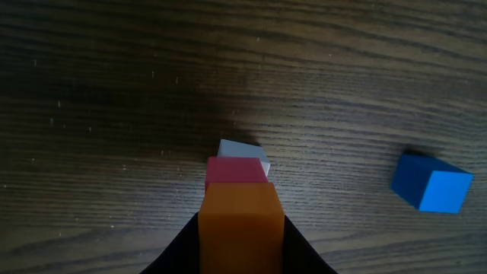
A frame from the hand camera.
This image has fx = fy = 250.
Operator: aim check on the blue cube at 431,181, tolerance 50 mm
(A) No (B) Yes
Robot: A
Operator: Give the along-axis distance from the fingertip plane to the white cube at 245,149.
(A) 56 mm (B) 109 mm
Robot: A
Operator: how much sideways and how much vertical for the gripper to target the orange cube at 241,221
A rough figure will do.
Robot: 2 mm right / 17 mm up.
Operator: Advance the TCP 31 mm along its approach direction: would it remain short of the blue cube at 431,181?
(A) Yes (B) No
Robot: A
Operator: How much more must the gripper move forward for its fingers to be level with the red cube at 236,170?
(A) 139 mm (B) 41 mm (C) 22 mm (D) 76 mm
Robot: C
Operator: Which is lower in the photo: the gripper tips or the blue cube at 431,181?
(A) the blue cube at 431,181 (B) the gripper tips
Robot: B
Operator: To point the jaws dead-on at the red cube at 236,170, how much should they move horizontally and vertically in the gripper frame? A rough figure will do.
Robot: 3 mm left / 12 mm up.
